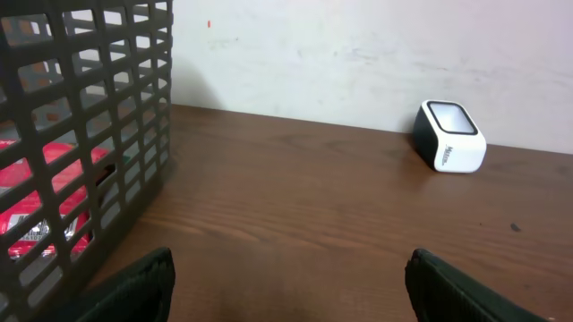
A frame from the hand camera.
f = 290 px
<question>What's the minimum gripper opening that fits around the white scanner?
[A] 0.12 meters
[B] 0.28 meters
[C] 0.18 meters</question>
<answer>A</answer>
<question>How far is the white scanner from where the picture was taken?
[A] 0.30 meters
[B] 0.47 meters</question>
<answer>B</answer>
